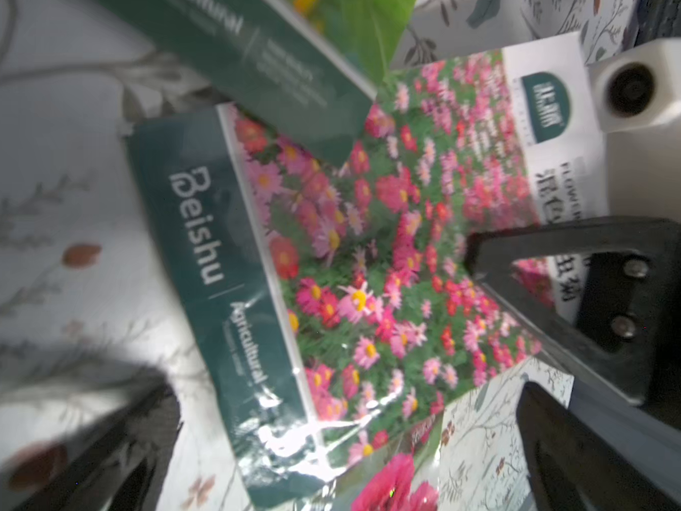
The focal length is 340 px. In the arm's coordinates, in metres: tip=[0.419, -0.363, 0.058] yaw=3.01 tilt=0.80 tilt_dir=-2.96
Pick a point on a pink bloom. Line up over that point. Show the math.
Pink bloom: pixel (391, 484)
Going straight down, the gripper lands at: (316, 382)
Gap right in the image ≈ 0.066 m
Gap up in the image ≈ -0.111 m
Image right, in the arm's axes = (cos(yaw), sin(yaw)) = (cos(3.01), sin(3.01)) = (-0.991, 0.131)
Image up, in the arm's axes = (-sin(yaw), cos(yaw)) = (-0.131, -0.991)
Move = gap right * image right + gap up * image up = 0.066 * (-0.991, 0.131) + (-0.111) * (-0.131, -0.991) = (-0.051, 0.119) m
Target = tip + move = (0.419, -0.363) + (-0.051, 0.119) = (0.368, -0.244) m
Distance to move = sqrt((-0.051)^2 + 0.119^2) = 0.129 m
Lined up before moving (within 0.02 m)? 0.129 >= 0.02, so no
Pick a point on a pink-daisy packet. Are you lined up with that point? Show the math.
Pink-daisy packet: pixel (381, 249)
Going straight down, the gripper lands at: (316, 382)
Gap right in the image ≈ 0.028 m
Gap up in the image ≈ 0.033 m
Image right, in the arm's axes = (cos(yaw), sin(yaw)) = (cos(3.01), sin(3.01)) = (-0.991, 0.131)
Image up, in the arm's axes = (-sin(yaw), cos(yaw)) = (-0.131, -0.991)
Move = gap right * image right + gap up * image up = 0.028 * (-0.991, 0.131) + 0.033 * (-0.131, -0.991) = (-0.032, -0.029) m
Target = tip + move = (0.419, -0.363) + (-0.032, -0.029) = (0.387, -0.392) m
Distance to move = sqrt((-0.032)^2 + (-0.029)^2) = 0.043 m
Lined up (within 0.02 m)? 0.043 >= 0.02, so no
